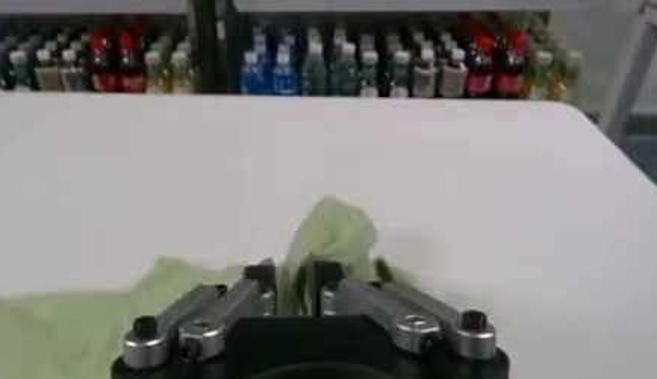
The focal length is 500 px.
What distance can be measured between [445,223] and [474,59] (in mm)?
976

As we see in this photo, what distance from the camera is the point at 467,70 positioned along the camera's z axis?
125.9 cm

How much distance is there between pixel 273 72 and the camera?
4.097ft

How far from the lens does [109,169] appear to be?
410 mm

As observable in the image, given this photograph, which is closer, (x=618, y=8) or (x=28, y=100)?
(x=28, y=100)

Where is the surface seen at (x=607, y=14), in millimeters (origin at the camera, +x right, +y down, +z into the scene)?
(711, -449, 1326)

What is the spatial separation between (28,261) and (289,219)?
18.0 centimetres

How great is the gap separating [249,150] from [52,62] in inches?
41.23

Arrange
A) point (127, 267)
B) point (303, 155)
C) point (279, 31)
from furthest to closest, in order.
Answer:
point (279, 31), point (303, 155), point (127, 267)

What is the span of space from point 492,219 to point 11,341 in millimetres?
321

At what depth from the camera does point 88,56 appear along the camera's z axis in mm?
1244

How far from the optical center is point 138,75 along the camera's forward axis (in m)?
1.236

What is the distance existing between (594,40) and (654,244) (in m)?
1.189

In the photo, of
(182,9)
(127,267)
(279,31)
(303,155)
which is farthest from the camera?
(279,31)

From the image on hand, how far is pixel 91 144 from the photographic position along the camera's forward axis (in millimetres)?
438

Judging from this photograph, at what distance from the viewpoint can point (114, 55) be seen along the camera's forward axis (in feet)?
4.045

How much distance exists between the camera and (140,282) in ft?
0.985

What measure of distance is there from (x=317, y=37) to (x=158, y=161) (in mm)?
923

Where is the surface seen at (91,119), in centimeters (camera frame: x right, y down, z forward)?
(-23.6, -7.0, 47.7)

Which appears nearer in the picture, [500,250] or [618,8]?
[500,250]

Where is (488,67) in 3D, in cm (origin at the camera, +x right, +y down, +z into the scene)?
(38.7, -29.9, 125.1)

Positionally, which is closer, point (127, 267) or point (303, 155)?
point (127, 267)

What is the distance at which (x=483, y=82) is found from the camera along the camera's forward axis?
1268 millimetres
